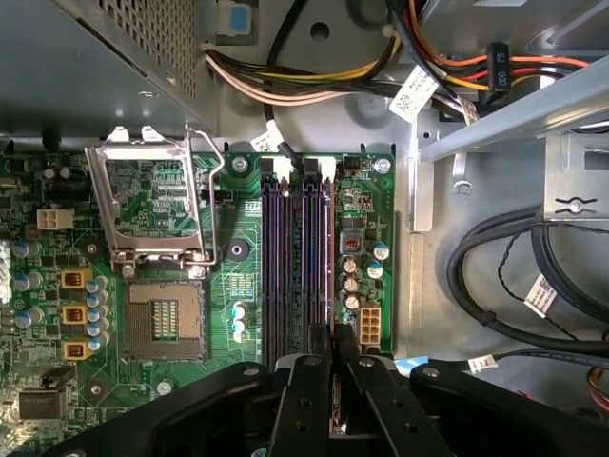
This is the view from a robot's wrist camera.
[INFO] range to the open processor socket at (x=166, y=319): 0.193 meters
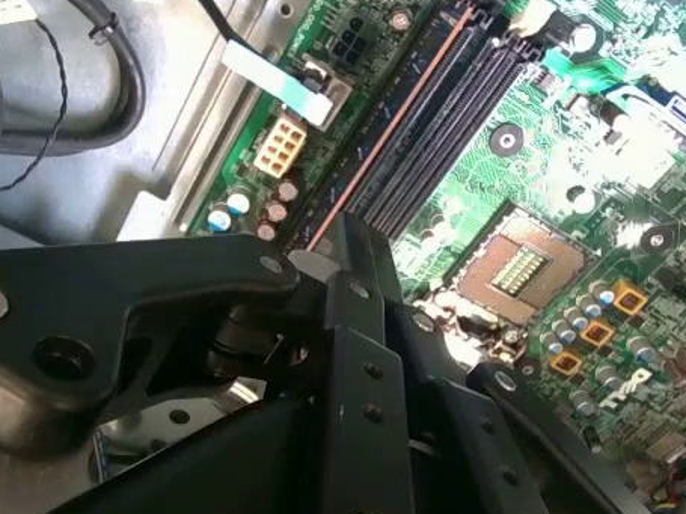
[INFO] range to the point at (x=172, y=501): 0.064 meters
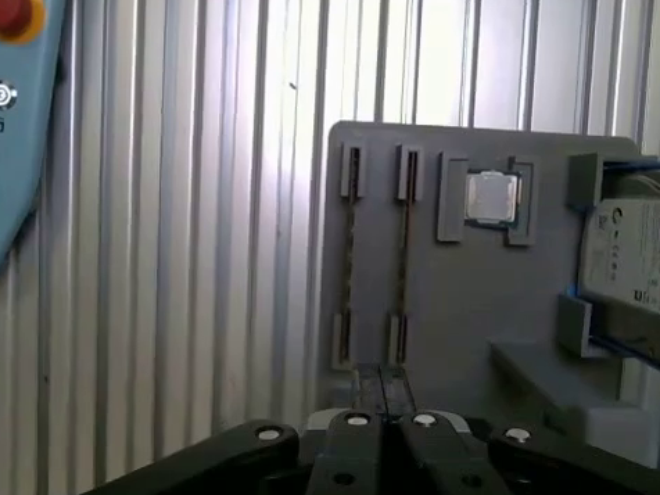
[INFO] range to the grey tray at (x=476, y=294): 0.367 meters
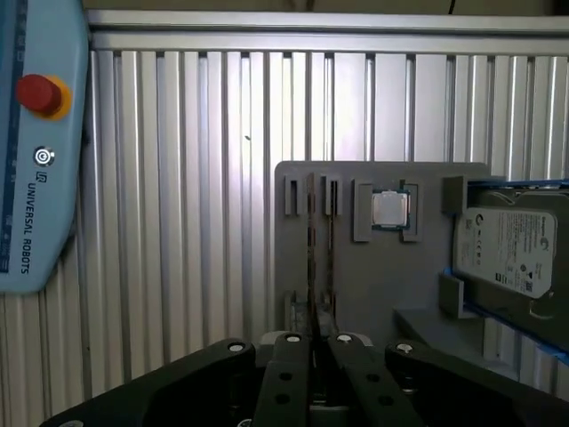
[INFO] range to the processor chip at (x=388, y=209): 0.327 meters
